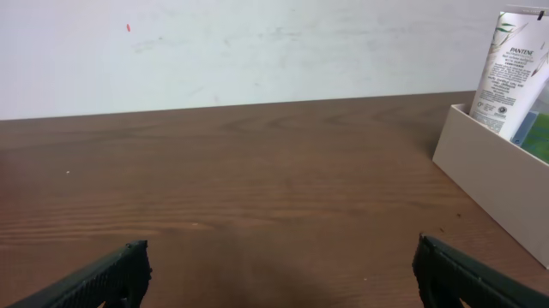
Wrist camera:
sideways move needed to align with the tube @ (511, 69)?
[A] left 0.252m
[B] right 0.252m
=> [B]
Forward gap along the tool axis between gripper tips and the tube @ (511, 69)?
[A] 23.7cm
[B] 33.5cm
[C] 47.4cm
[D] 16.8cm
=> [A]
